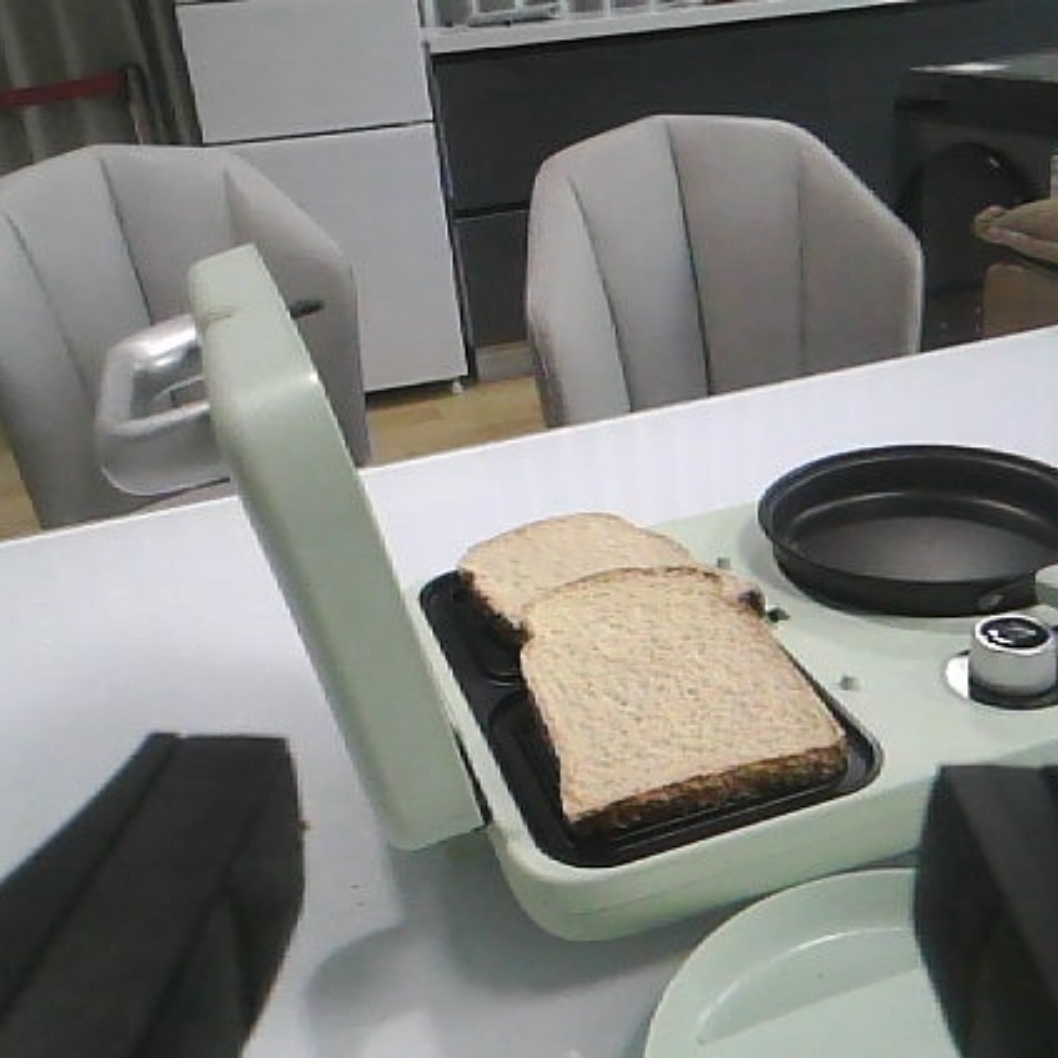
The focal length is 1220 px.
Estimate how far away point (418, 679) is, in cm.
35.7
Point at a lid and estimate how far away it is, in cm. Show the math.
Pixel: (278, 436)
Endpoints: (273, 570), (377, 529)
Apparent size = √((377 − 273)² + (570 − 529)²) = 112 px
Actual size ≈ 3.1 cm
Depth = focal length × actual size ÷ apparent size = 1220 × 3.1 ÷ 112 = 33.8 cm
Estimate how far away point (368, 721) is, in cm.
35.9
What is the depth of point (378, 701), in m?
0.356
